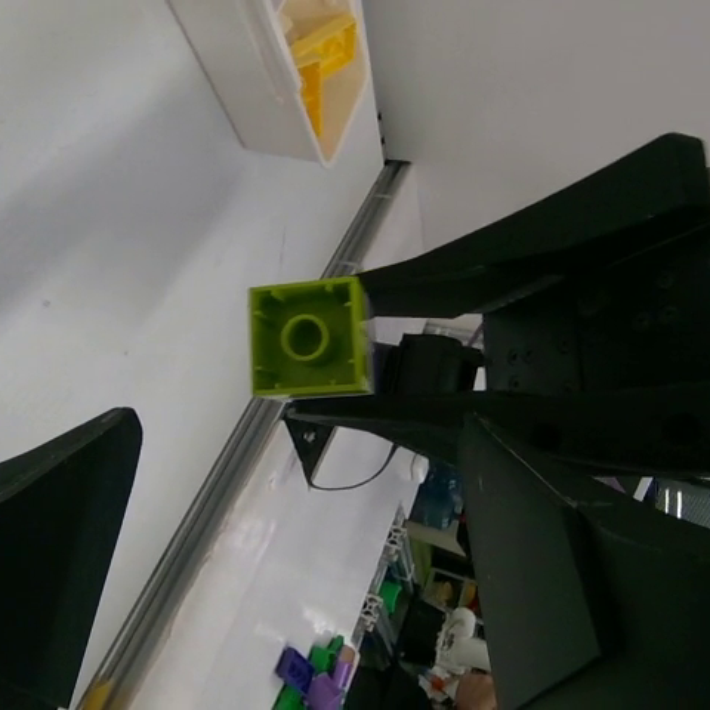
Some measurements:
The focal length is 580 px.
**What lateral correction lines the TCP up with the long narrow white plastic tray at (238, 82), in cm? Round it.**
About 4 centimetres left.

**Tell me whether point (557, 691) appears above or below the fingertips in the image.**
Point (557, 691) appears below the fingertips in the image.

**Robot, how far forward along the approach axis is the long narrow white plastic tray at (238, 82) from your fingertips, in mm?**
I'd say 260 millimetres.

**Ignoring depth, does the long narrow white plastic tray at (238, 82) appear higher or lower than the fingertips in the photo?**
The long narrow white plastic tray at (238, 82) is higher in the photo.

